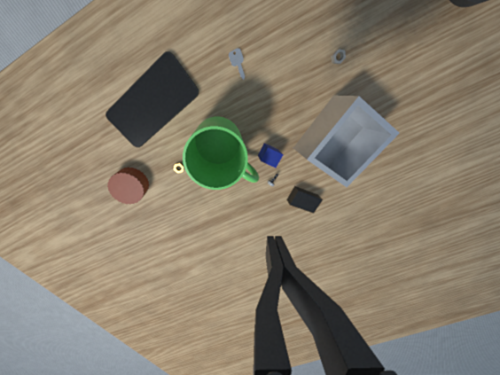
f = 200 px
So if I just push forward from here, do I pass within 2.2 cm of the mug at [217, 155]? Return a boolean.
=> false
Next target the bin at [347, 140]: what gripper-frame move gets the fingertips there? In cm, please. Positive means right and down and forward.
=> [+17.5, -3.0, +24.9]
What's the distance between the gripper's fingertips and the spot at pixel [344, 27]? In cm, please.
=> 33.3
